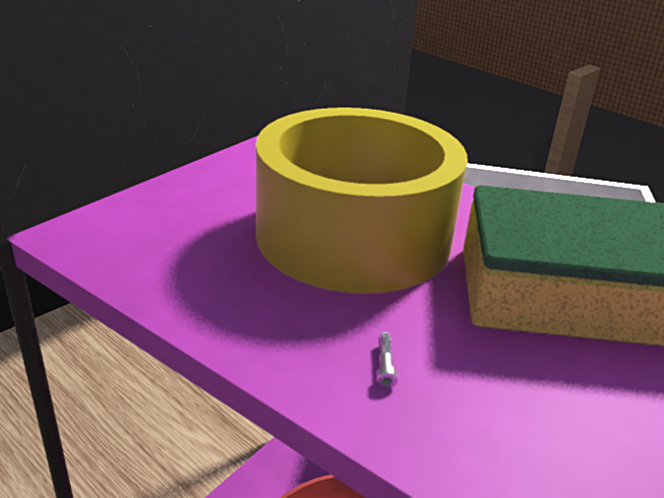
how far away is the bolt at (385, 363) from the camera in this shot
25.3 centimetres

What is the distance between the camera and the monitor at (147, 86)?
61.7 centimetres

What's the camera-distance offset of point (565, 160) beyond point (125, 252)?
240.9 centimetres

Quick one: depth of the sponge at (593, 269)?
26.2 centimetres

